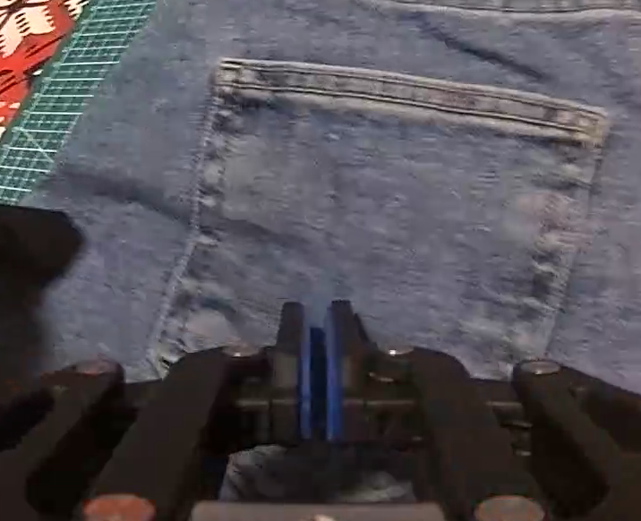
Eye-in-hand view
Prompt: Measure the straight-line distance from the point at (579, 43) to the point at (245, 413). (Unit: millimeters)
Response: It's about 154 millimeters.

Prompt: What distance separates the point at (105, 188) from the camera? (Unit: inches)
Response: I'd say 8.3 inches.

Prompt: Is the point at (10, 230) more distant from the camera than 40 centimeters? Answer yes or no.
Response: No.

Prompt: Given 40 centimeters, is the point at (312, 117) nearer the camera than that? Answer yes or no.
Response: Yes.

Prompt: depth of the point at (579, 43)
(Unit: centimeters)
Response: It's roughly 18.5 centimeters from the lens.

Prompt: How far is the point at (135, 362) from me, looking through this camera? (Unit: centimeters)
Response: Its depth is about 18.4 centimeters.

